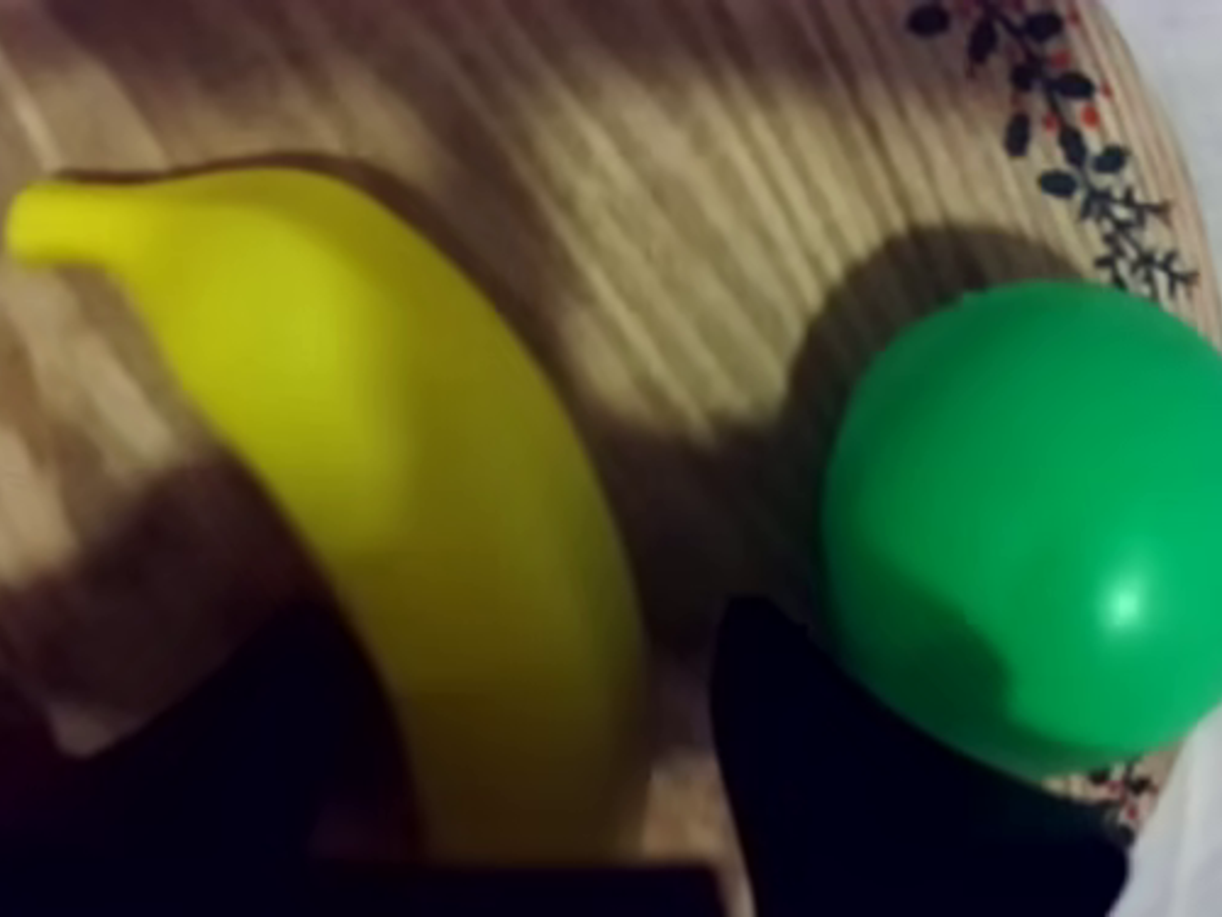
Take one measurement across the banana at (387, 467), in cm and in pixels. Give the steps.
True size ~ 3.3 cm
Edge pixels: (296, 533), (535, 363)
Apparent size = sqrt((535 - 296)**2 + (533 - 363)**2) = 293 px
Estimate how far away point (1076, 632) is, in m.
0.09
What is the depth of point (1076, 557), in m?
0.09
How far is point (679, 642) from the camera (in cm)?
14.3
